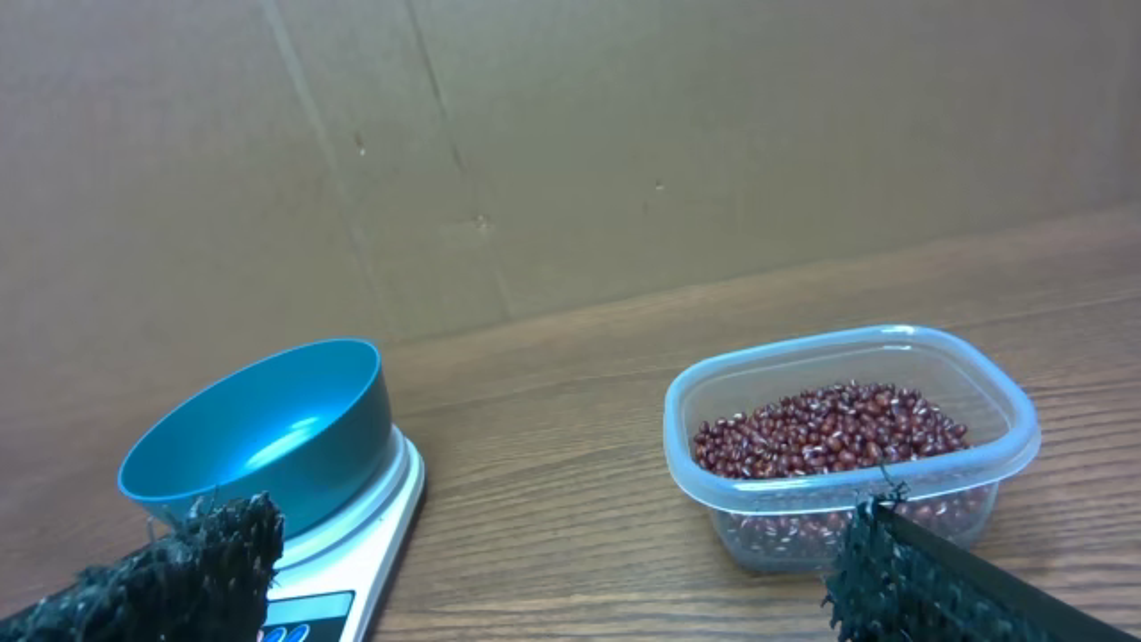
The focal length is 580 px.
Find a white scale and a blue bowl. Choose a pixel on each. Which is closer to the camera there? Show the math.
White scale: at (339, 560), depth: about 34.8 cm
Blue bowl: at (279, 434), depth: about 44.7 cm
Depths: 34.8 < 44.7
Closer to the camera: white scale
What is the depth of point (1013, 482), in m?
0.298
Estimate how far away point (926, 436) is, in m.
0.287
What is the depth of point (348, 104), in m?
0.584
